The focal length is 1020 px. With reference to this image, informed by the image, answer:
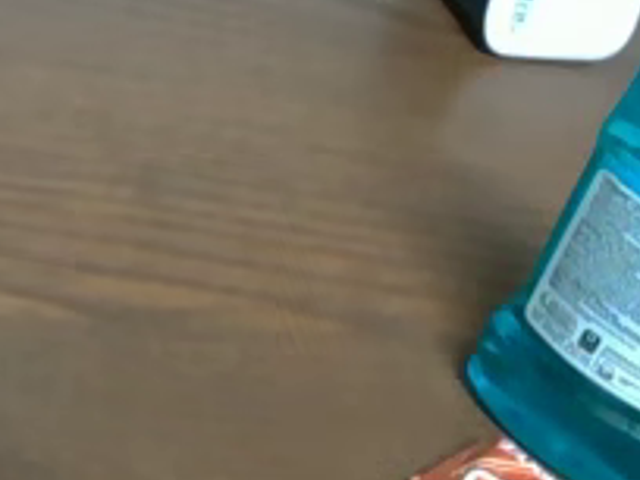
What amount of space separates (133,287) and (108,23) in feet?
0.55

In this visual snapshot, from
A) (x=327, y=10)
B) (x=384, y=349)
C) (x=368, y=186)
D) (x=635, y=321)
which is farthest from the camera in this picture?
(x=327, y=10)

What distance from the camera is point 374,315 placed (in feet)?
1.14

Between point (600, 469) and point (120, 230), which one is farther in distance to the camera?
point (120, 230)

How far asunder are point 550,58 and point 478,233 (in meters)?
0.16

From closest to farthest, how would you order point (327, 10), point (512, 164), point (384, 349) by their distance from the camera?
point (384, 349) → point (512, 164) → point (327, 10)

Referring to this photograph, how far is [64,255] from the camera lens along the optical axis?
13.01 inches

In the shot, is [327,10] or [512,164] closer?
[512,164]

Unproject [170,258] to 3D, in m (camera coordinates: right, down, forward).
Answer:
(-0.050, 0.007, 0.342)

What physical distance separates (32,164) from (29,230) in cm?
3.6

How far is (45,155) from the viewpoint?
369 mm

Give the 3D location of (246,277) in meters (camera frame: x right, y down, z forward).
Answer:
(-0.025, 0.013, 0.344)

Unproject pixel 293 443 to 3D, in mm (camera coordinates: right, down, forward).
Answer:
(-8, 60, 293)

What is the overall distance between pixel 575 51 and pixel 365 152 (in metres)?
0.16

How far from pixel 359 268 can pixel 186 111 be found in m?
0.10

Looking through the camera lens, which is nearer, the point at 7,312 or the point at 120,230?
the point at 7,312

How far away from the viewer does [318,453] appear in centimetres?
29.4

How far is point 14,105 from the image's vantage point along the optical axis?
0.39 m

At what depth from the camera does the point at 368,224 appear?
1.262 feet

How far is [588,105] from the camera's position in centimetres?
50.1

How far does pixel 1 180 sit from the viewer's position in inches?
13.86

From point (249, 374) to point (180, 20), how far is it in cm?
21.4

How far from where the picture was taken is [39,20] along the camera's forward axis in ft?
1.44
